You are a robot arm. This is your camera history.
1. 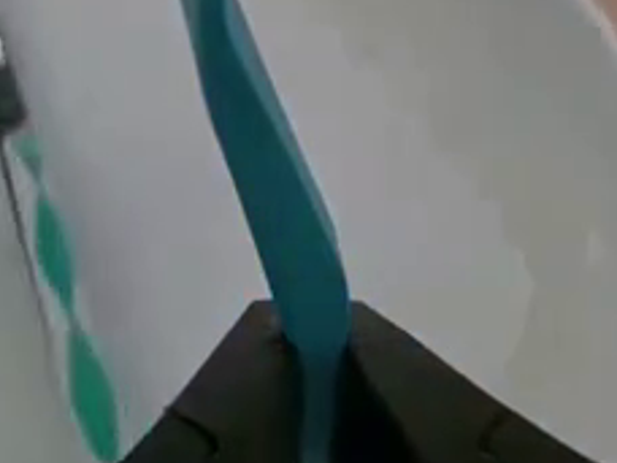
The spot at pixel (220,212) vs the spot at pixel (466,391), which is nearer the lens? The spot at pixel (466,391).
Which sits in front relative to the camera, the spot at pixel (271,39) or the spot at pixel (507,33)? The spot at pixel (271,39).
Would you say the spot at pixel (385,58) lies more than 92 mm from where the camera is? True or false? True.
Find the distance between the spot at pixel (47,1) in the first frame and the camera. 132 mm.
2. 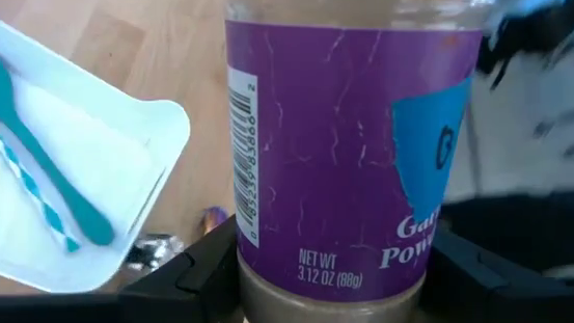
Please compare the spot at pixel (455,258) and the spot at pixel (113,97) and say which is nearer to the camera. The spot at pixel (455,258).
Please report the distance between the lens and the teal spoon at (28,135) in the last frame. 245 mm.
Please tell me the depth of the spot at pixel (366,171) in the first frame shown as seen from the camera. 164 mm.
